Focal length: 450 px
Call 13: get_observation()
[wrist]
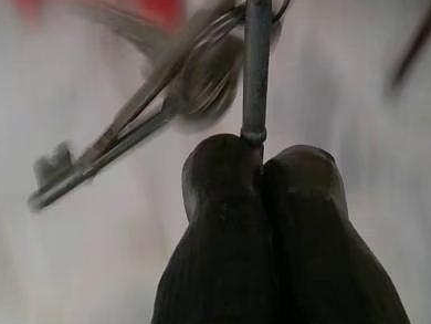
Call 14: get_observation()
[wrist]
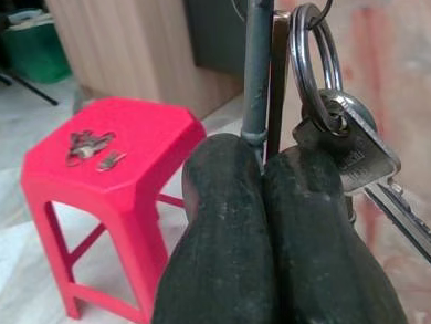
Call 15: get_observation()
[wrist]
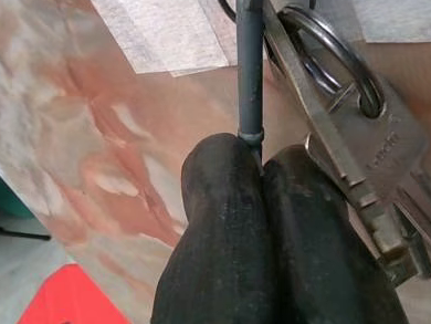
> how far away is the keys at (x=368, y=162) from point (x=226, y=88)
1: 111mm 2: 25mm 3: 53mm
3
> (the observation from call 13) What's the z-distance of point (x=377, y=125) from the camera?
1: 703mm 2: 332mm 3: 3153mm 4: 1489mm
1
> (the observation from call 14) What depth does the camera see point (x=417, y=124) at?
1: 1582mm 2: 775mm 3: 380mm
3
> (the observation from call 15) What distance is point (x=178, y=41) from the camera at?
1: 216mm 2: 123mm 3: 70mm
2
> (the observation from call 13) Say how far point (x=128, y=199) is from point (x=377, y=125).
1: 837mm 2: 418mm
2
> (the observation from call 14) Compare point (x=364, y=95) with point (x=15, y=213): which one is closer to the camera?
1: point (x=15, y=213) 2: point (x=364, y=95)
2
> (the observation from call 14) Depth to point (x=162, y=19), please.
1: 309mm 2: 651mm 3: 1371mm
3
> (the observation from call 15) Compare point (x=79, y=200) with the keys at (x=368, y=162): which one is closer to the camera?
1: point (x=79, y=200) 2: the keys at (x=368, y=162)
2
